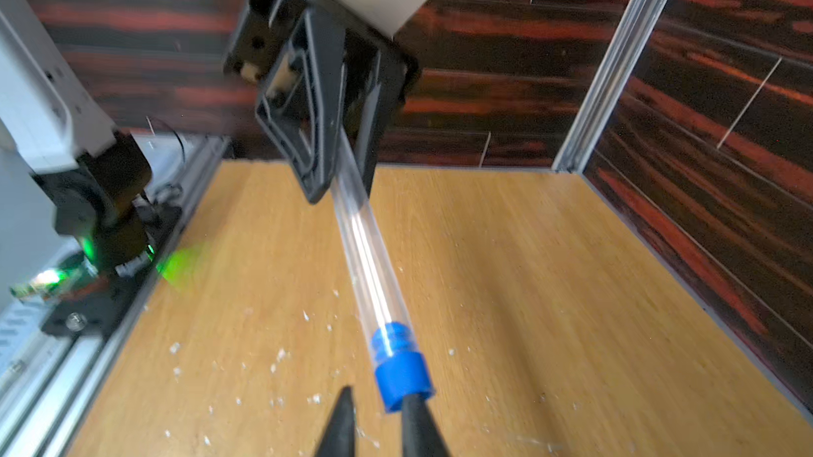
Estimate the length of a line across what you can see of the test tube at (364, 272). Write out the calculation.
True size ≈ 1.5 cm
Opposite edges: (350, 277), (390, 264)
Size in pixels = sqrt((390 - 350)^2 + (277 - 264)^2) = 42 px
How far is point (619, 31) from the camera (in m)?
0.59
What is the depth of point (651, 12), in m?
0.54
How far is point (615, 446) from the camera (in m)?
0.31
